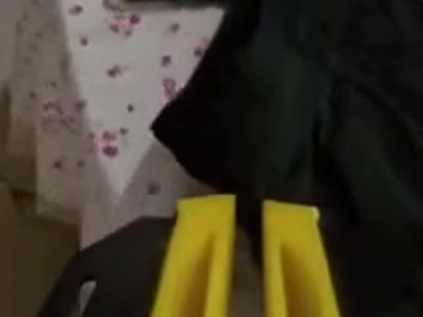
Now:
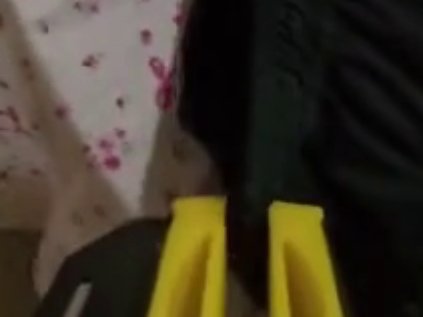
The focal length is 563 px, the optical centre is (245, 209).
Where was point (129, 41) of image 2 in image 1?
[150, 62]
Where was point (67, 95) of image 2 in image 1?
[87, 94]
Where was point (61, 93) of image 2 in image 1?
[83, 91]
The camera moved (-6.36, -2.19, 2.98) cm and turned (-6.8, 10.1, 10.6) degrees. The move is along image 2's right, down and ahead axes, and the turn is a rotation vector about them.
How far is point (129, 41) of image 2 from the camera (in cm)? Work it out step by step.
Same point in image 1: (150, 62)
Lens distortion: too large to triangulate
Depth by eye ~ 22.4 cm
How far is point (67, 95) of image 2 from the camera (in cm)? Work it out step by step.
Same point in image 1: (87, 94)
Lens distortion: too large to triangulate
Depth by eye ~ 20.7 cm
